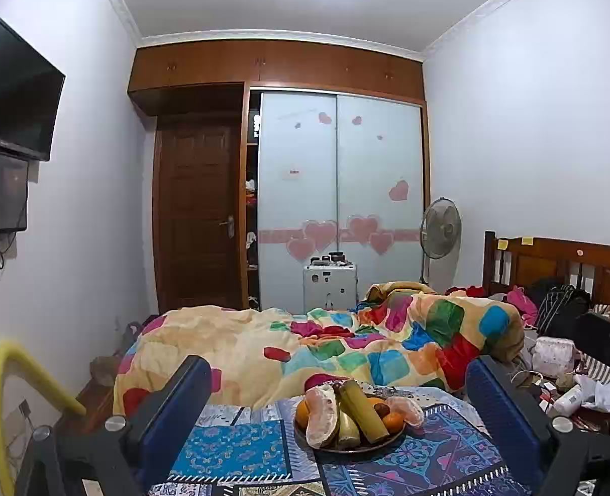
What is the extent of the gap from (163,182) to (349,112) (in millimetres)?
1829

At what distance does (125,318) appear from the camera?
7.045 feet

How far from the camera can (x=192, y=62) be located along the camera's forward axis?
6.818 ft

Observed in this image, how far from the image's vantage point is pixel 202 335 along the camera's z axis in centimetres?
91.5

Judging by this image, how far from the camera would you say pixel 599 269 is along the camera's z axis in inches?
36.31

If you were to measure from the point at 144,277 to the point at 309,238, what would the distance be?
166.6 cm

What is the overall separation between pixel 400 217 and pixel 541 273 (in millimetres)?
1320

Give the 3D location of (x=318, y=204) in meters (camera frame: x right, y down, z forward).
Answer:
(0.104, -0.332, 2.370)

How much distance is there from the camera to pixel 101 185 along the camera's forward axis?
179.6 centimetres

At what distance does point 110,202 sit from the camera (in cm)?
197.1

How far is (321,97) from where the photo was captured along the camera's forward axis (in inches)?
91.20

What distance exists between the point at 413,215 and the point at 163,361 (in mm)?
2227

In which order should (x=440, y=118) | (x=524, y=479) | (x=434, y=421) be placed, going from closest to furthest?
(x=524, y=479), (x=434, y=421), (x=440, y=118)

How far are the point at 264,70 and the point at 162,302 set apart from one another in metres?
2.287

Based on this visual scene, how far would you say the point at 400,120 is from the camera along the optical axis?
241.2cm

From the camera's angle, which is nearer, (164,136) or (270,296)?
(270,296)

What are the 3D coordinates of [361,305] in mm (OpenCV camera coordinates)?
(273, 279, 1481)

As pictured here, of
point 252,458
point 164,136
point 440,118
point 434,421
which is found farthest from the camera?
point 164,136

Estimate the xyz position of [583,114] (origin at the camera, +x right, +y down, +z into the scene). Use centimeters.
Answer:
(131.1, -69.9, 93.1)

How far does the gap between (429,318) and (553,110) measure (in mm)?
1332

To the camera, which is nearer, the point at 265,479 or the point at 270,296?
the point at 265,479

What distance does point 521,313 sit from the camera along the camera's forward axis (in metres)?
1.222

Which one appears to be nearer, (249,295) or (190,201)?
(249,295)
